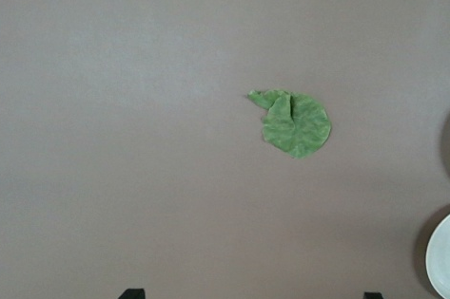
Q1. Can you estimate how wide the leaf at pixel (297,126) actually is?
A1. Close to 0.107 m.

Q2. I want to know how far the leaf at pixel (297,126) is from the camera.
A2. I'd say 0.627 m.

